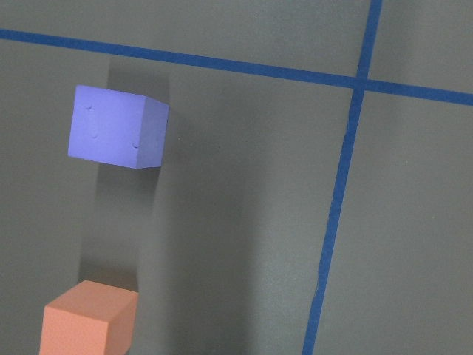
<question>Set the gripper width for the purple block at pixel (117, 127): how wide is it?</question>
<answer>8.0 centimetres</answer>
